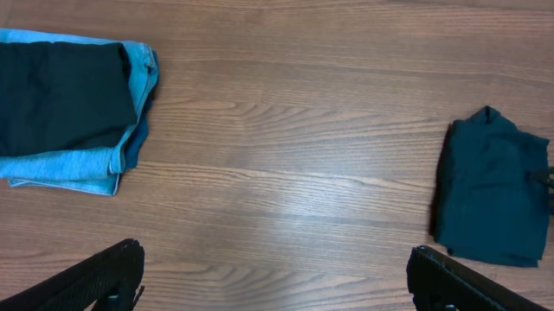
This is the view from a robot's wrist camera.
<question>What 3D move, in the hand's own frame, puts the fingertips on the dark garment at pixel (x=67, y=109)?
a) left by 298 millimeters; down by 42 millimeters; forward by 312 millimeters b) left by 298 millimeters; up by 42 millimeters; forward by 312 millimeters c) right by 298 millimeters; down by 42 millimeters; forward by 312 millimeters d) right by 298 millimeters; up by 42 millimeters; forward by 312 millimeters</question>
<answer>a) left by 298 millimeters; down by 42 millimeters; forward by 312 millimeters</answer>
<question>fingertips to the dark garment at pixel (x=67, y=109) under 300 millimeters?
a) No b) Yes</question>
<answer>a) No</answer>
